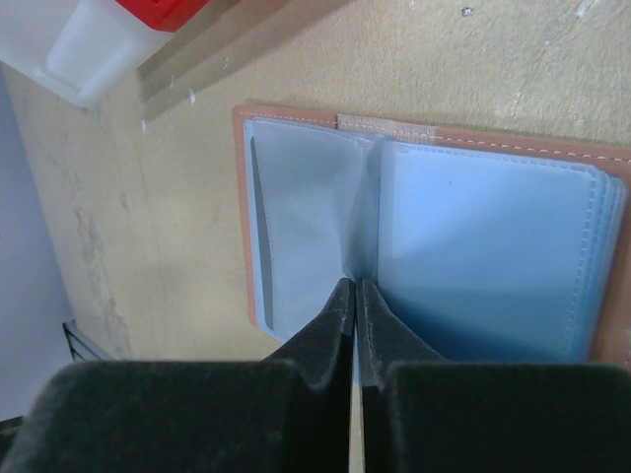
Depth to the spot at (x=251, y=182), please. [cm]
17.7
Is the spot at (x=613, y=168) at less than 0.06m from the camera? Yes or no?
No.
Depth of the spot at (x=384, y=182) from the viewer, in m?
0.126
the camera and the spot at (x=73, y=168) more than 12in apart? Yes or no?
Yes.
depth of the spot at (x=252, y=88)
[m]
0.180
